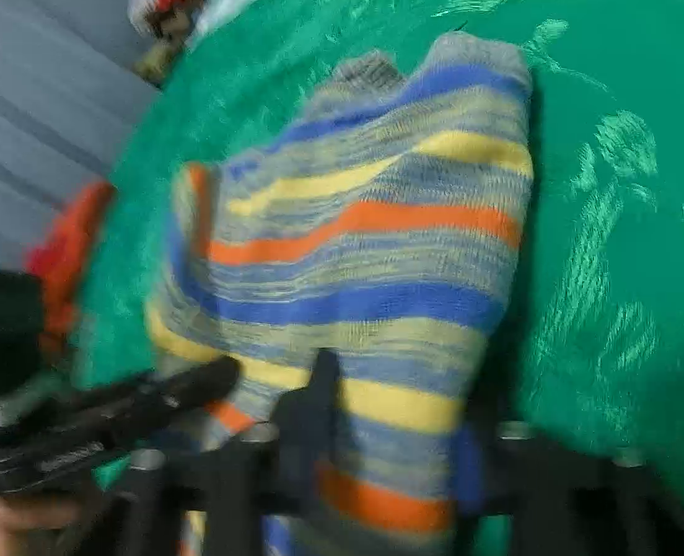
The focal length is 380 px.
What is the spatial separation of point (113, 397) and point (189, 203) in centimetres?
10.4

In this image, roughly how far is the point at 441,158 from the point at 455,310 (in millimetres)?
41

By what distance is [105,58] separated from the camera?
54.90 inches

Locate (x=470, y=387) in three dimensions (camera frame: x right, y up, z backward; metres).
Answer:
(0.030, -0.026, -0.085)

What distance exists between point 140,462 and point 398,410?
2.43 inches

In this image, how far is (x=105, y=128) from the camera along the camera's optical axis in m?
1.501

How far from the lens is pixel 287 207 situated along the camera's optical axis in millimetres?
153

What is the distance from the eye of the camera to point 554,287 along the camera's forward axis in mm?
80

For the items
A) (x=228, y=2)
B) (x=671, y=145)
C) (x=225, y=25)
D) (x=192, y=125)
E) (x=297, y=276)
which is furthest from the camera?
(x=228, y=2)

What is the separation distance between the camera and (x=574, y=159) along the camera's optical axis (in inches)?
3.31

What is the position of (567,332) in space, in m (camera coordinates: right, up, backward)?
(0.051, -0.013, -0.075)

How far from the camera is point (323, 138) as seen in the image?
5.92 inches

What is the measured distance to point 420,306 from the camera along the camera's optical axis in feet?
0.299

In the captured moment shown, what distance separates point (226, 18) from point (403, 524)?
1.231 m

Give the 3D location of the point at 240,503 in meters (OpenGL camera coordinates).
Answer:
(-0.019, -0.041, -0.059)

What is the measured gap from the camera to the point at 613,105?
0.255 feet

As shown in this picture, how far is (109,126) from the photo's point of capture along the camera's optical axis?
1512 millimetres

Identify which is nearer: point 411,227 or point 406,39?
point 411,227

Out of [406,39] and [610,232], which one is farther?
[406,39]

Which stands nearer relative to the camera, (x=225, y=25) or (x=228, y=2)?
(x=225, y=25)

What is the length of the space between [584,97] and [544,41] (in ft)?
0.115

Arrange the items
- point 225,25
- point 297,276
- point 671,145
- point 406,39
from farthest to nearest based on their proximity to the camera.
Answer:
point 225,25 → point 406,39 → point 297,276 → point 671,145

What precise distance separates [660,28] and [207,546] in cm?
17.5
